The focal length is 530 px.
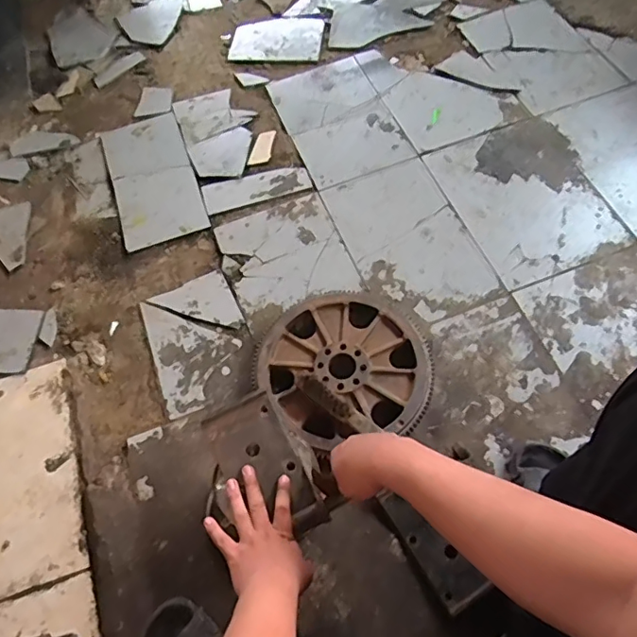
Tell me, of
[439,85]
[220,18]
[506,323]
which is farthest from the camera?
[220,18]

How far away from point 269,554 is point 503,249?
732mm

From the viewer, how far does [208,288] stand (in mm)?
1062

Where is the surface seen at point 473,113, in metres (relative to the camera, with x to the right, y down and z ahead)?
(0.345, -0.455, 1.168)

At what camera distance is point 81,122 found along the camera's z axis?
127.7cm

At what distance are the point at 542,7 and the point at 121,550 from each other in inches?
58.54

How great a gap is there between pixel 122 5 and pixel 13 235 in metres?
0.735

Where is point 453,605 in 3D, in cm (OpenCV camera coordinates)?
(19.1, 40.6, 74.4)

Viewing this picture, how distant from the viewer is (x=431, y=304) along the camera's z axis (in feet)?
3.315

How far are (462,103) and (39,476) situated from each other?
114.7 centimetres

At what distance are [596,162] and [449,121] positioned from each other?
31.7 centimetres

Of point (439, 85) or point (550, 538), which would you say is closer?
point (550, 538)

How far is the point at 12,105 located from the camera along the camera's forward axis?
1.264 meters

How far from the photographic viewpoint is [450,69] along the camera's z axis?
127.0 cm

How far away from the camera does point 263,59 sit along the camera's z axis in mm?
1331

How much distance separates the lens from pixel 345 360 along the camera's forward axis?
3.061 feet

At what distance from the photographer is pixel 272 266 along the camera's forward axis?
1085 mm

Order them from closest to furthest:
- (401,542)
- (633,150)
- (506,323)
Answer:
(401,542), (506,323), (633,150)

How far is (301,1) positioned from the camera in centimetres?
139.3

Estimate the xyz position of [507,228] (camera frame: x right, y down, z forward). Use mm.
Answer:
(383, -182, 1063)

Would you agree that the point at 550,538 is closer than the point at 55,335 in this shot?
Yes

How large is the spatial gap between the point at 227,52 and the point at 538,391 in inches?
43.46

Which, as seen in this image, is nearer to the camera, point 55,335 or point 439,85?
point 55,335
